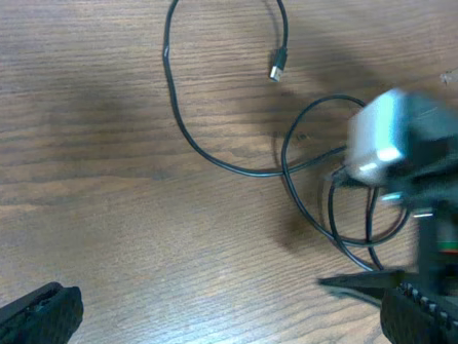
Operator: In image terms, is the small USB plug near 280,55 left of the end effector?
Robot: no
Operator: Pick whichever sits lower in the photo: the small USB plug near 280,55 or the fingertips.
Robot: the fingertips
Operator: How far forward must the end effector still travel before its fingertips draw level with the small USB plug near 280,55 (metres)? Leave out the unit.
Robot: 0.306
